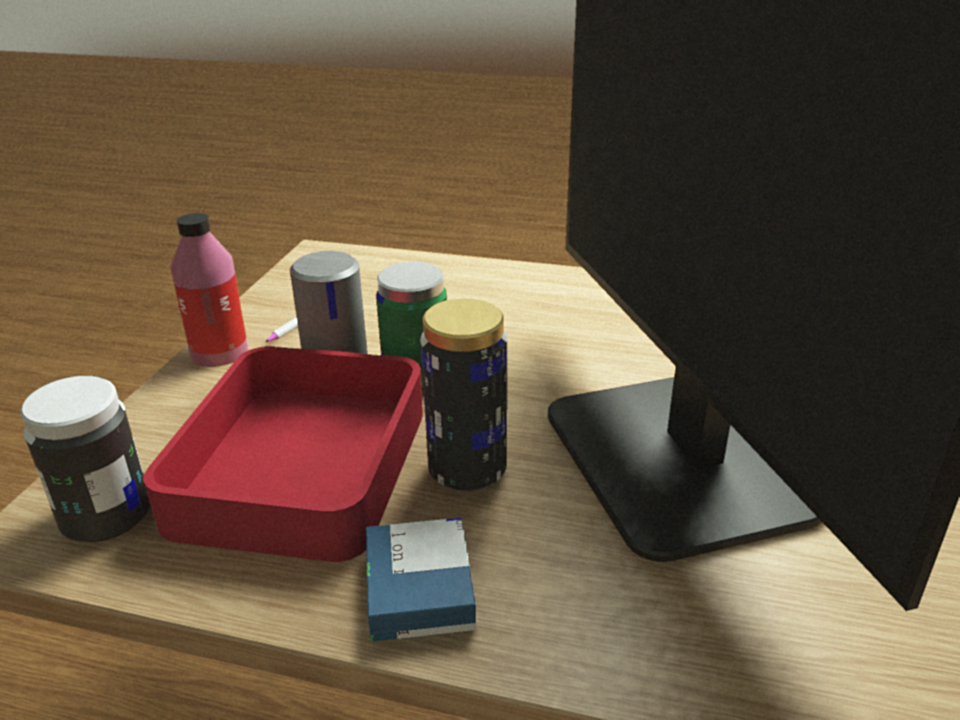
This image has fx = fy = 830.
Query: Is the spot at <761, 63> nearer to the camera than the bin near <289, 453>, or the other way round?
(A) the bin near <289, 453> (B) the spot at <761, 63>
Result: (B) the spot at <761, 63>
Query: How far from the camera would you say the monitor near <773, 272> is?
(A) 110.4 cm (B) 53.4 cm (C) 227.9 cm (D) 25.9 cm
Result: (B) 53.4 cm
Query: At what distance from the camera does the can near <329, 302> appear?
(A) 78.0 cm (B) 155.3 cm
Result: (A) 78.0 cm
Query: How far does the camera sit from the bottle near <207, 294>?
(A) 189.9 cm (B) 288.0 cm (C) 125.3 cm (D) 82.6 cm
Result: (D) 82.6 cm
Query: depth of the spot at <103, 371>
(A) 139.7 cm (B) 218.9 cm (C) 56.9 cm (D) 89.2 cm
Result: (B) 218.9 cm
Query: farther from camera: the spot at <607, 385> or the spot at <673, 388>?
(A) the spot at <673, 388> (B) the spot at <607, 385>
Result: (B) the spot at <607, 385>
